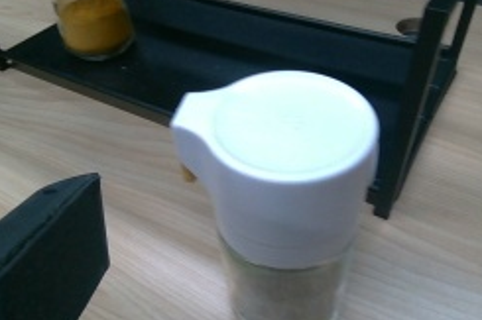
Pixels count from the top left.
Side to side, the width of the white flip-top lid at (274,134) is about 58 millimetres.
